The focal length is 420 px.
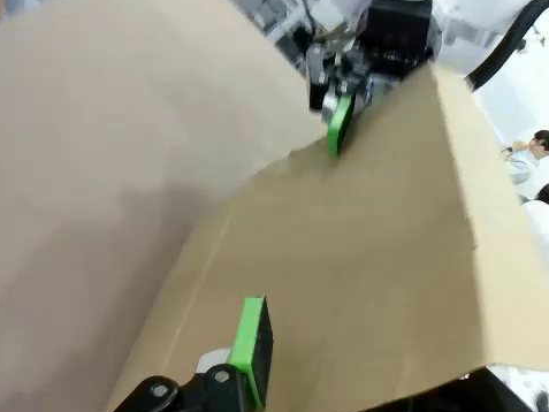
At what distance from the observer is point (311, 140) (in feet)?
2.190

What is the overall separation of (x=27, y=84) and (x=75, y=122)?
0.198ft

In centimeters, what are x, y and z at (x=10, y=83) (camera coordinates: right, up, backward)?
(-23.7, 10.7, -31.0)

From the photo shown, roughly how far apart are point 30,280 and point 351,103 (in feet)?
0.865

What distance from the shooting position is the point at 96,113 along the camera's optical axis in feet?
1.222

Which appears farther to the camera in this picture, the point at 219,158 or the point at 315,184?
the point at 219,158

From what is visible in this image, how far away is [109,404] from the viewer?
252 millimetres

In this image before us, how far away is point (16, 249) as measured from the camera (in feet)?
0.855

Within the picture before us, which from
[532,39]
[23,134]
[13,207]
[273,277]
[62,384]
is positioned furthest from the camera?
[532,39]

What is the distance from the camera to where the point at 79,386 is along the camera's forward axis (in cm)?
24.8

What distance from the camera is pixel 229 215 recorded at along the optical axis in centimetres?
33.7

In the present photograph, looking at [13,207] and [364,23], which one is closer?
[13,207]

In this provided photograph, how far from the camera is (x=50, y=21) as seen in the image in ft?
1.219

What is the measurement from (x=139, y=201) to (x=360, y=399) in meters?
0.301

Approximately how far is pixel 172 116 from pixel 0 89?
198 mm

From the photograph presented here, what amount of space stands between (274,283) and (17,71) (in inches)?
12.07

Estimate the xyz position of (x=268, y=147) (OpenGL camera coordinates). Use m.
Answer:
(-0.008, 0.079, -0.566)

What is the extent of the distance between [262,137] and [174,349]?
1.241ft

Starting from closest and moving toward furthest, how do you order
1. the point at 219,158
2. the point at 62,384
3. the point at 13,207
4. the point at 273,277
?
the point at 273,277 < the point at 62,384 < the point at 13,207 < the point at 219,158

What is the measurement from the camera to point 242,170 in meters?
0.499

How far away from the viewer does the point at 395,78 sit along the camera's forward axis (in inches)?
12.09

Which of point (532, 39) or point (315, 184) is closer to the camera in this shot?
point (315, 184)

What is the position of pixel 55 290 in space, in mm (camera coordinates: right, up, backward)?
(-159, -60, -270)
